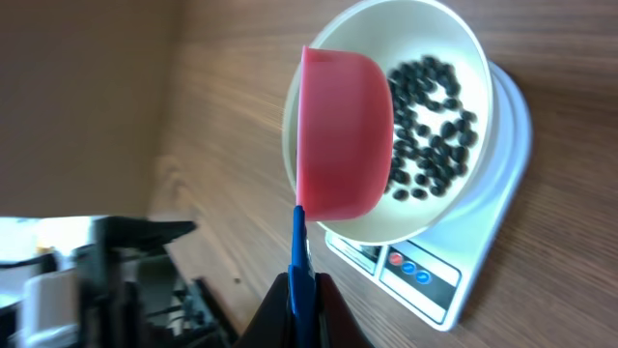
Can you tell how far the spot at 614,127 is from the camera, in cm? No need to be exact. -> About 19 centimetres.
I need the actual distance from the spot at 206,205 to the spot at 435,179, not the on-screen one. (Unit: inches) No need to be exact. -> About 20 inches.
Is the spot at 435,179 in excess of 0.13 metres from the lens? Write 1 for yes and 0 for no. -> 1
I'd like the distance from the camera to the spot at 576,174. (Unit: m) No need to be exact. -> About 0.21 metres.
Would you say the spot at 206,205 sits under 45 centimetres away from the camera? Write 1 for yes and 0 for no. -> 0
